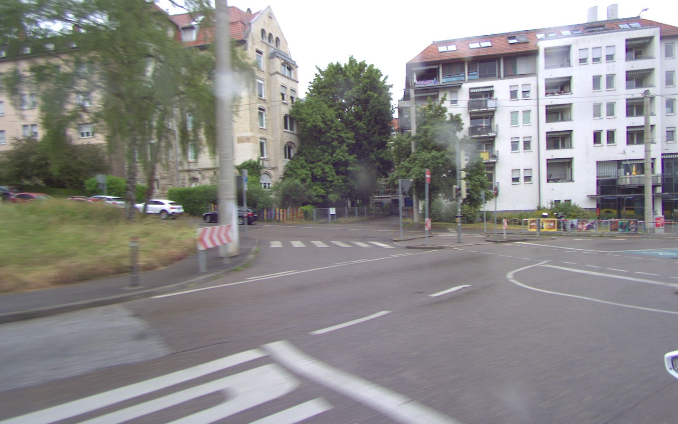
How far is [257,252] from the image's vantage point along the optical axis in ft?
37.1

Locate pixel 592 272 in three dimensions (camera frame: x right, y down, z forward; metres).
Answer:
(6.14, 1.41, 8.58)

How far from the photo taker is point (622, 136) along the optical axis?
37.0m

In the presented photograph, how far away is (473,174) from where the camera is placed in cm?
2988

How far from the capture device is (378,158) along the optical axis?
146ft

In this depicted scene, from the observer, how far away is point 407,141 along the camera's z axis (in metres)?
30.6

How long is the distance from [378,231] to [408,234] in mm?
4039

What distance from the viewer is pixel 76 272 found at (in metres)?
7.01

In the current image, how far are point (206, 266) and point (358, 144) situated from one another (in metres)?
37.8

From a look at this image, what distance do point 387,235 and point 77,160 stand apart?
1344 inches

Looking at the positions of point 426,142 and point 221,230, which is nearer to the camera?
point 221,230

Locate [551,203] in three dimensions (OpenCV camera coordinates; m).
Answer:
(22.72, -0.92, 37.77)

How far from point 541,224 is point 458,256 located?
18.3m

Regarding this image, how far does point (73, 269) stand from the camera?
286 inches

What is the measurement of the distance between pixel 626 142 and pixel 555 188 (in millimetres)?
11889

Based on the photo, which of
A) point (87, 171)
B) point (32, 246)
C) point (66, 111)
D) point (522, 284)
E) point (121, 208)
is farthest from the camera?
point (87, 171)

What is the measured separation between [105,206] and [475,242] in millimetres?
18882

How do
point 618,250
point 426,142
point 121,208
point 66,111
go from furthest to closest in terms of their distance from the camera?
1. point 426,142
2. point 121,208
3. point 618,250
4. point 66,111

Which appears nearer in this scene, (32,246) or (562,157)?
(32,246)

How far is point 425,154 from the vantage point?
2663 cm

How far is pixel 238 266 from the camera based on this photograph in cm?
840

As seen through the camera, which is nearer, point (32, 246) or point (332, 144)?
point (32, 246)

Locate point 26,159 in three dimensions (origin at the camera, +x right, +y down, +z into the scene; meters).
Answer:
(-30.81, -4.94, 34.95)
